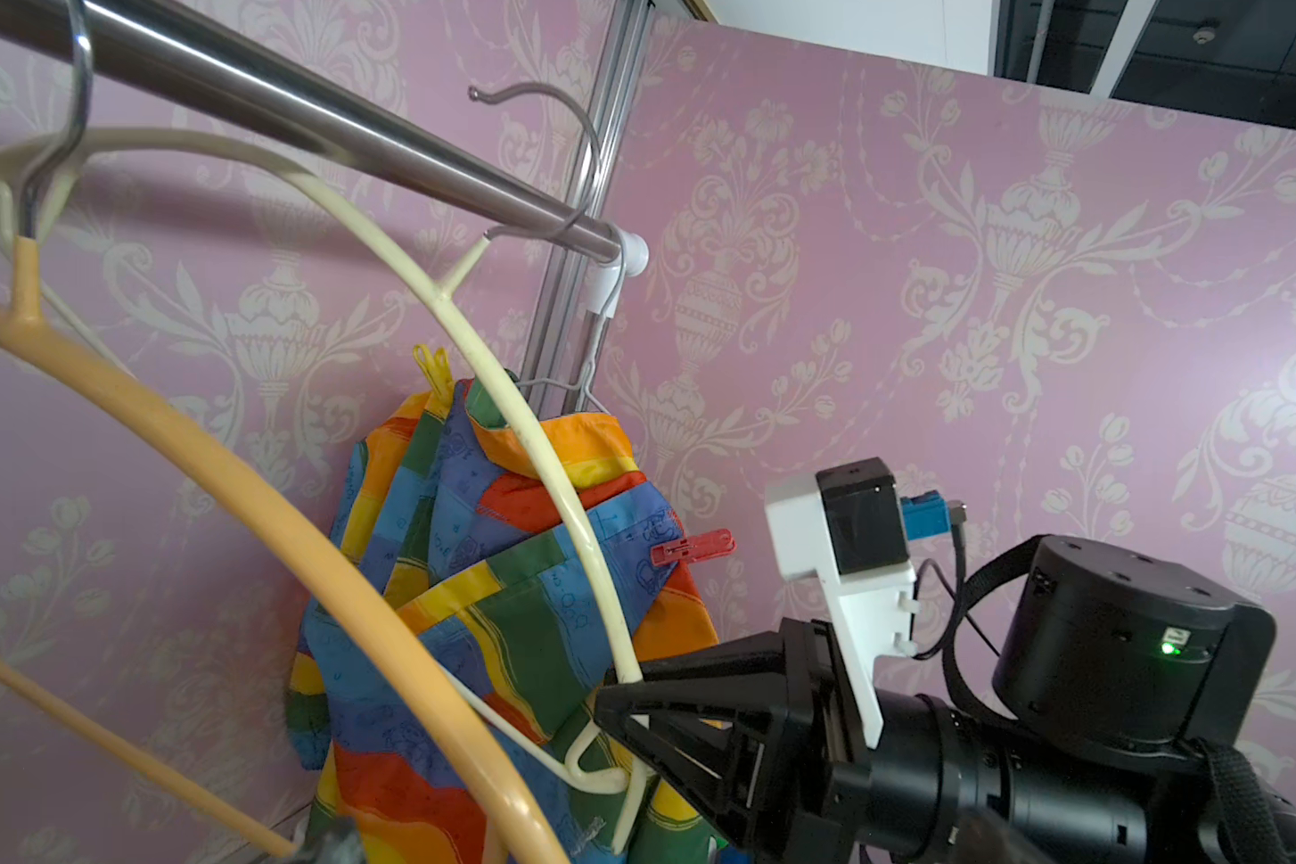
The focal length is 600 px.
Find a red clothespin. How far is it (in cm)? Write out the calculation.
Position in the image: (691, 547)
Endpoints: (651, 558), (734, 539)
Apparent span = √((734 − 651)² + (558 − 539)²) = 85 px
Real span ≈ 5.6 cm
Distance from the camera = focal length × real span ÷ apparent span = 600 × 5.6 ÷ 85 = 39.5 cm
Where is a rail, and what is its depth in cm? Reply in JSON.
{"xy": [294, 107], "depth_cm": 17.7}
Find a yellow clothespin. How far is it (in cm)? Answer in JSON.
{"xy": [433, 368], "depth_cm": 51.5}
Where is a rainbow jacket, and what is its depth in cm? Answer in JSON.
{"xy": [515, 639], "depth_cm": 42.9}
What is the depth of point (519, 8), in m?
0.560
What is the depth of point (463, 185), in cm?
25.7
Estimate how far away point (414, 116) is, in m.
0.515
